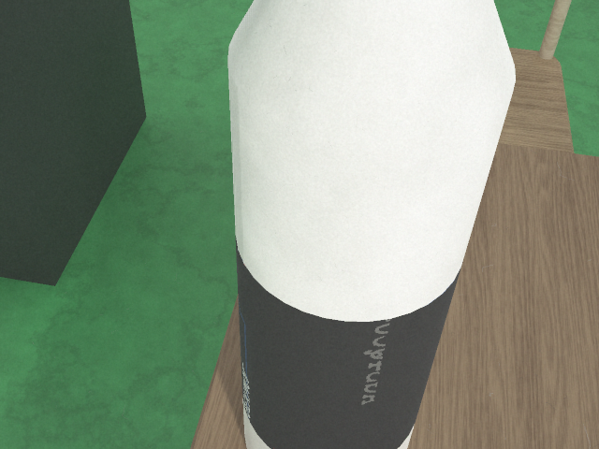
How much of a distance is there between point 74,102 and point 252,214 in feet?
4.538

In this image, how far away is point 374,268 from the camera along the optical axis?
0.749ft

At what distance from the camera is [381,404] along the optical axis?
0.963ft

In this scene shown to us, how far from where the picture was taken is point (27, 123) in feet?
4.383

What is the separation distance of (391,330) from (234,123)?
0.092 metres

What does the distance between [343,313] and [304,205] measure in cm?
4.9

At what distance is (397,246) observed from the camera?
222 millimetres

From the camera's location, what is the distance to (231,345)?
42.5 cm

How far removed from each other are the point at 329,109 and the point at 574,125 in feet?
6.555

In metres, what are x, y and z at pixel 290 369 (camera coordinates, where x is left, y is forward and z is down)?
(0.003, 0.280, 0.056)

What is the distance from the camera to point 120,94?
5.797ft

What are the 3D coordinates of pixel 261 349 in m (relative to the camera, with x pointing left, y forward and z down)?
(0.015, 0.287, 0.049)

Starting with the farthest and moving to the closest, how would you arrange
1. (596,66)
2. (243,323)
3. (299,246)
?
(596,66)
(243,323)
(299,246)

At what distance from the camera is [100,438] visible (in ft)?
4.353

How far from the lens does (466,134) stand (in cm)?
19.8

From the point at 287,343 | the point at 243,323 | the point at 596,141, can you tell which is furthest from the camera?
the point at 596,141

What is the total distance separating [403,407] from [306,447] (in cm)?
4.7

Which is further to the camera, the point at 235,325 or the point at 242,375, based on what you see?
the point at 235,325

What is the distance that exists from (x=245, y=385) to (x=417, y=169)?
6.65 inches

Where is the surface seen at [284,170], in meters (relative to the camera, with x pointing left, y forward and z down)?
(0.004, 0.210, -0.016)

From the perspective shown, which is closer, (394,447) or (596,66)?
(394,447)

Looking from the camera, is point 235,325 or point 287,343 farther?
point 235,325

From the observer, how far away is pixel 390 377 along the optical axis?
0.918 ft
